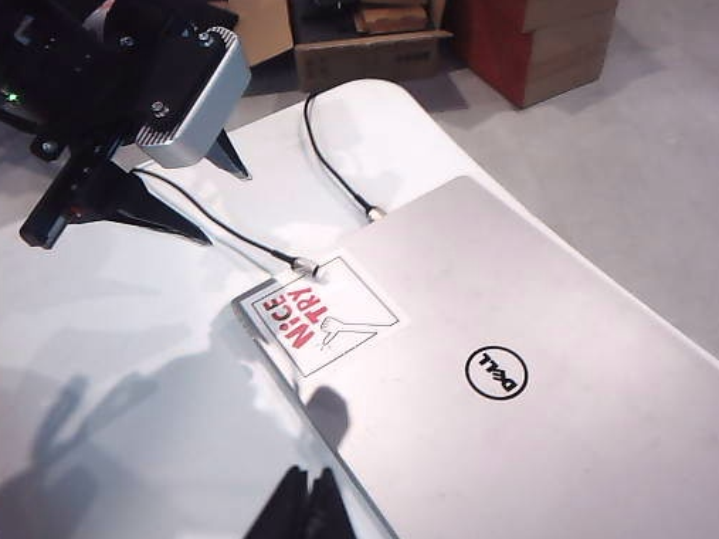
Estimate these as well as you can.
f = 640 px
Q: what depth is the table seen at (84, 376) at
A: Somewhere near 18.1 inches.
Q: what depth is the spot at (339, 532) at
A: Somewhere near 3.3 inches.
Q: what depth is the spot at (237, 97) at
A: Somewhere near 12.5 inches.
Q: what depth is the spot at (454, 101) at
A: Somewhere near 70.7 inches.
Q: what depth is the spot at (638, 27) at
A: Somewhere near 78.4 inches.
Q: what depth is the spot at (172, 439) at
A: Somewhere near 16.7 inches.
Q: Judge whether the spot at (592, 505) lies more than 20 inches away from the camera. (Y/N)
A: N
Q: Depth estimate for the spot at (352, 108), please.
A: 25.6 inches from the camera.
